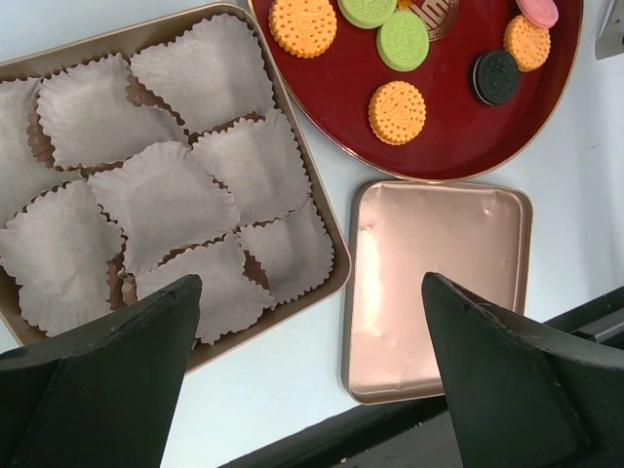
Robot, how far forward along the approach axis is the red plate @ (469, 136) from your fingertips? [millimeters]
196 millimeters
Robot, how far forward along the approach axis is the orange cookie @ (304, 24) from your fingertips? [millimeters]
201 millimeters
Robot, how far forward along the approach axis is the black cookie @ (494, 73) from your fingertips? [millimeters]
228 millimeters
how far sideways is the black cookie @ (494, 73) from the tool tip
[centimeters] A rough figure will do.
Right: 15 centimeters
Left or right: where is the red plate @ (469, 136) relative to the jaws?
Right
